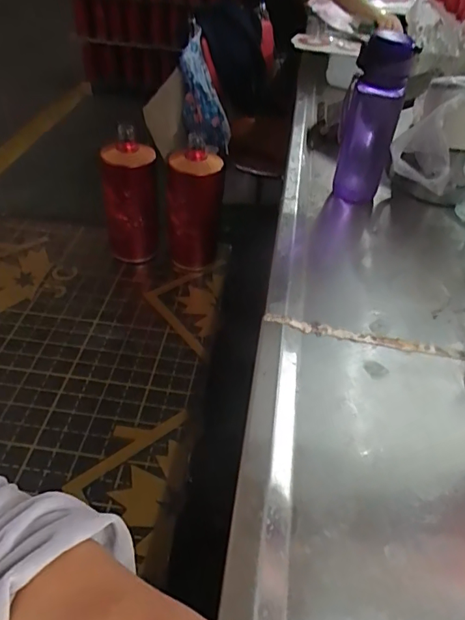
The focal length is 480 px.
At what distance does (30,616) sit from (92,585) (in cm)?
3.0

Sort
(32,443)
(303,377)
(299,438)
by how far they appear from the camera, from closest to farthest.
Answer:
1. (299,438)
2. (303,377)
3. (32,443)

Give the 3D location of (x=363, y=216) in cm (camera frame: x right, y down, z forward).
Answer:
(20.7, -14.8, 76.5)

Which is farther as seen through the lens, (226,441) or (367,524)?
(226,441)

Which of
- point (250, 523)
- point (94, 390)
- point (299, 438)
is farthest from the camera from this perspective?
point (94, 390)

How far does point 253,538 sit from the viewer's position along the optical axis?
35.0 cm

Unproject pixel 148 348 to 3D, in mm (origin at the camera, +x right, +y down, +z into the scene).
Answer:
(-115, 52, 660)

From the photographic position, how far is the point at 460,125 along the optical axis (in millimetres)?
677

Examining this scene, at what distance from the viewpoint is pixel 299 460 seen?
0.408m

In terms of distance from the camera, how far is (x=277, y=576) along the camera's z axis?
0.335 m

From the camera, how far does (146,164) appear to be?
2.351 feet

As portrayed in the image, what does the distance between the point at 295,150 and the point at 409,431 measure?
1.897ft

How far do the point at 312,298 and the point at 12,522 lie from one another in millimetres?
414

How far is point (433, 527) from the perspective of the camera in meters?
0.386

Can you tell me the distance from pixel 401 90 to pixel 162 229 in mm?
404

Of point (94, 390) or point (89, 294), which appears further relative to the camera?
point (89, 294)

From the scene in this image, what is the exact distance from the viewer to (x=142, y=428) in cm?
57.2

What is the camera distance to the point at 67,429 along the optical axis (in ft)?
1.834

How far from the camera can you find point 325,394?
1.535ft

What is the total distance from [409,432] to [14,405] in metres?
0.448

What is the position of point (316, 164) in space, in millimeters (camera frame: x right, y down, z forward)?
(152, -263, 872)

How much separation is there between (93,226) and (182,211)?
15.8cm

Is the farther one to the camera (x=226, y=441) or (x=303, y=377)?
(x=226, y=441)
